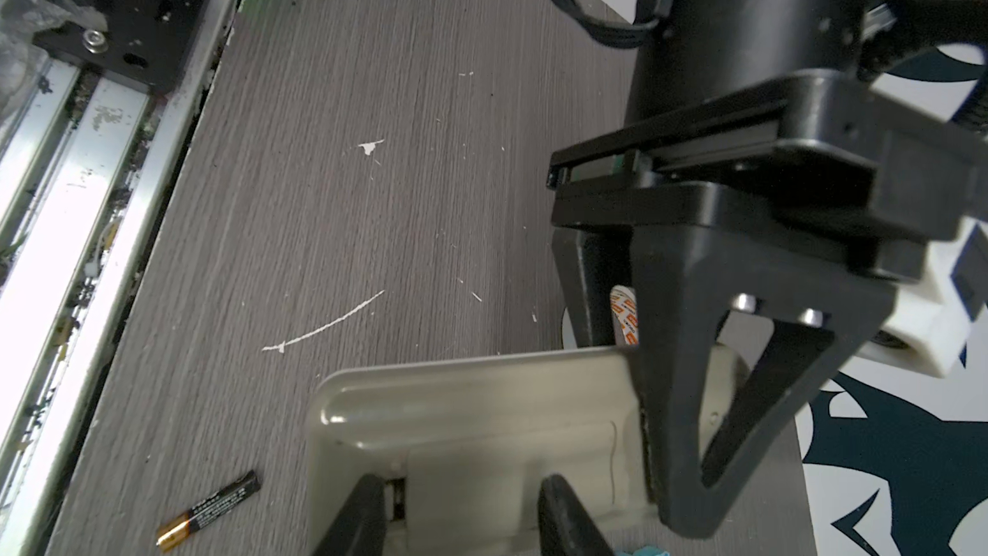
Question: Which sideways direction is away from the metal rail near (46, 234) for the gripper, left or right?
1) right
2) left
Answer: 1

Question: On the image's horizontal axis, does the metal rail near (46, 234) fall left or right of the plastic tray near (477, 414)?
1) right
2) left
Answer: 2

Question: To get to the metal rail near (46, 234), what vertical direction in the photo does the plastic tray near (477, 414) need to move in?
1) down
2) up
Answer: 2

